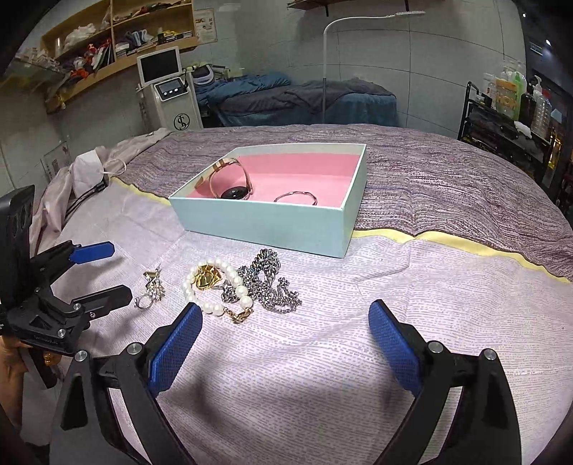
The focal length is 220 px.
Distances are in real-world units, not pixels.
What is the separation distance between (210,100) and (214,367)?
1.966 metres

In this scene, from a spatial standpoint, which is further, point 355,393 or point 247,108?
point 247,108

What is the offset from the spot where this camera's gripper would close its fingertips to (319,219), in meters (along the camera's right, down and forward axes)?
(0.023, -0.053, 0.030)

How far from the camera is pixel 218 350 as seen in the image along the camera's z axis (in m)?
0.131

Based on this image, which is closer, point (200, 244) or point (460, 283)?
point (460, 283)

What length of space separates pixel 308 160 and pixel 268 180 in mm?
66

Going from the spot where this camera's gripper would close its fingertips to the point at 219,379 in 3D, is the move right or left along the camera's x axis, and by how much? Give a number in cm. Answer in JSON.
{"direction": "left", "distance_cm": 4.3}

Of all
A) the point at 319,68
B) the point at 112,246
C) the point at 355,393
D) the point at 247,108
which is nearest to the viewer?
the point at 355,393

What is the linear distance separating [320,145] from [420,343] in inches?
10.08

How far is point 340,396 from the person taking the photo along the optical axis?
0.097m

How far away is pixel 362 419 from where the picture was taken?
8.3 centimetres

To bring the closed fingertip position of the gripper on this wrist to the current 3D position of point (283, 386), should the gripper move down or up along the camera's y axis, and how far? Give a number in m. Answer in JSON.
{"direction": "down", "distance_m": 0.046}

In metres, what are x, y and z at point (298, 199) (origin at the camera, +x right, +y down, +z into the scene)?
(0.015, -0.050, 0.260)

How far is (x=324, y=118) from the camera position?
2.882ft

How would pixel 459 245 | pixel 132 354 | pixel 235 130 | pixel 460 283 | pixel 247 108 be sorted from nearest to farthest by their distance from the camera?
1. pixel 132 354
2. pixel 460 283
3. pixel 459 245
4. pixel 235 130
5. pixel 247 108

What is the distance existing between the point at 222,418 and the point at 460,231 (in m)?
0.241

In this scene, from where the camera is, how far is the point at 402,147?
1.081 ft

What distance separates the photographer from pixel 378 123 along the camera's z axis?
93.8 centimetres

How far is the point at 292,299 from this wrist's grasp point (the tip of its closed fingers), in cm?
2.8

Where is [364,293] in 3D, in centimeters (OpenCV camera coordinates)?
(5.6, 3.8, 14.7)

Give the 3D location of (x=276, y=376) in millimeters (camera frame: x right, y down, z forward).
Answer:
(-6, 79, 110)

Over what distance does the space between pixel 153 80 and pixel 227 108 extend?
68.4cm

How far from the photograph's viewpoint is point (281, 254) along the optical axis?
0.643 ft

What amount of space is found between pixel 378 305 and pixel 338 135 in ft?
1.322

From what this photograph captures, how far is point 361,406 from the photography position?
0.090 metres

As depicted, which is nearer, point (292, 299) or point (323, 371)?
point (323, 371)

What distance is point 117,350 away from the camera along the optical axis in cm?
13.5
